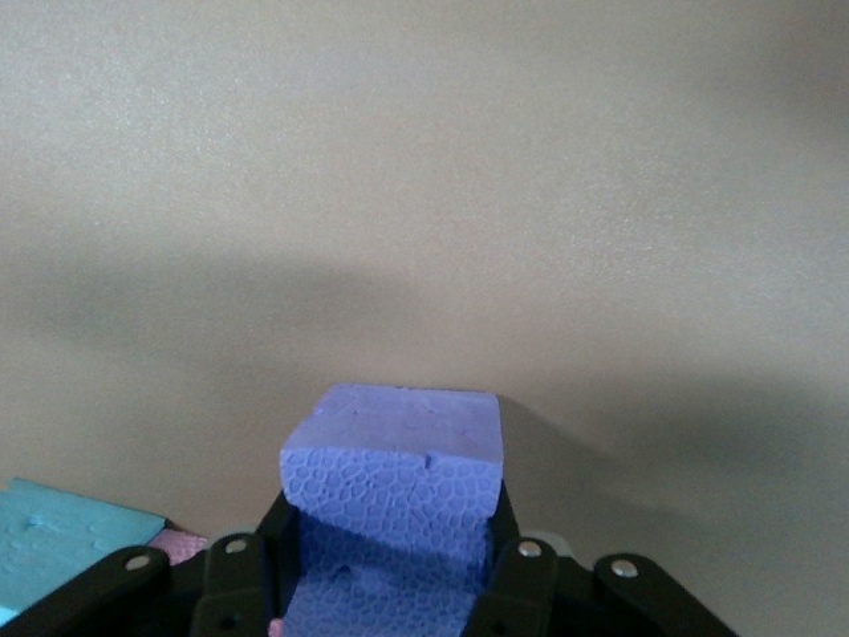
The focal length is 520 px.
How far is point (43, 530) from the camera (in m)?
0.175
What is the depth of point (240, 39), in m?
0.175
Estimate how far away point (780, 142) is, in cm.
17.5
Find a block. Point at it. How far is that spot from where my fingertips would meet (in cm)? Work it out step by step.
Where the fingertips would meet: pixel (396, 518), depth ~ 16.4 cm
Block: pixel (393, 470), depth ~ 13.0 cm
Ahead = object depth - fingertip depth = 13.0 - 16.4 = -3.4 cm
Right of the fingertips ~ 0.1 cm
Down from the fingertips ~ -2.5 cm
Straight-line distance = sqrt(ahead**2 + right**2 + down**2) = sqrt((-3.4)**2 + 0.1**2 + (-2.5)**2) = 4.2 cm
